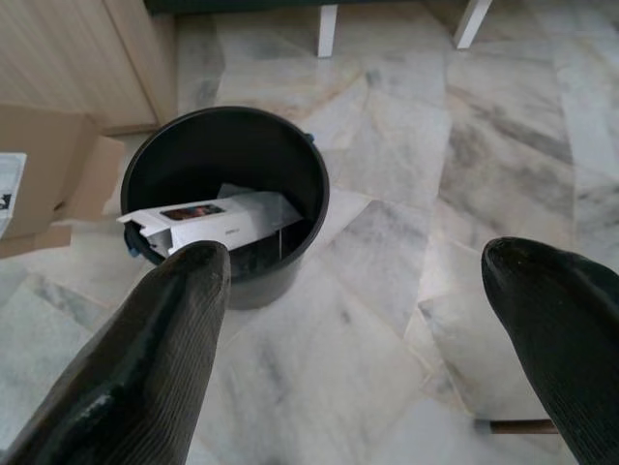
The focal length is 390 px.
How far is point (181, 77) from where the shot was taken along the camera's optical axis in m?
0.97

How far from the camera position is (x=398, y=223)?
2.804 feet

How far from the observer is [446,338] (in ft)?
2.48

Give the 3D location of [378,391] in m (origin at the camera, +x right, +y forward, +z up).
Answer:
(0.126, 0.709, -0.299)

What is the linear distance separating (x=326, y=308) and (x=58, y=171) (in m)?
0.52

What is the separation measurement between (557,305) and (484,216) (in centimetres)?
87.2

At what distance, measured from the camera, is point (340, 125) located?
0.95 metres

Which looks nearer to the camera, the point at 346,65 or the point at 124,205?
the point at 124,205

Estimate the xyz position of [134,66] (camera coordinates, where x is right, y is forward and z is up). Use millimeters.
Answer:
(-304, 682, 280)

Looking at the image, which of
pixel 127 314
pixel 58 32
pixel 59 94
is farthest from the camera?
pixel 59 94

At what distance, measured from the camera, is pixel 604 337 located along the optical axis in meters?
0.06

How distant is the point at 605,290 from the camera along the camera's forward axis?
0.219ft

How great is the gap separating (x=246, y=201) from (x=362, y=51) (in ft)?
1.96

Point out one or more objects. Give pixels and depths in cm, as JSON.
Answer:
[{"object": "white carton", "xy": [214, 224], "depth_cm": 60.6}]

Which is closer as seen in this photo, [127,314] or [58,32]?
[127,314]

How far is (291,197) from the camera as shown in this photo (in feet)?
2.36

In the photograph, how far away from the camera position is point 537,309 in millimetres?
79

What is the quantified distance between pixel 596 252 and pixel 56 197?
999 mm
